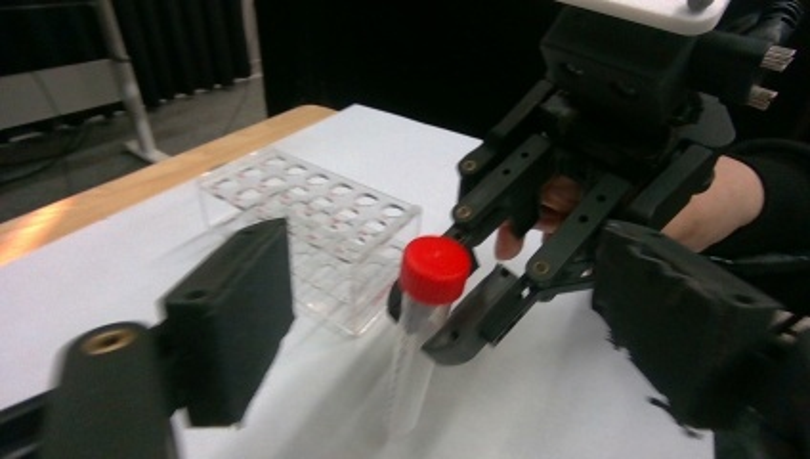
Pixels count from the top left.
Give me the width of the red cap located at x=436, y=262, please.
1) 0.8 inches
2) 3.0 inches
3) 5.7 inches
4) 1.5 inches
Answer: 1
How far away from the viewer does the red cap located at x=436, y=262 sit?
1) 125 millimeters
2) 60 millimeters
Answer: 1
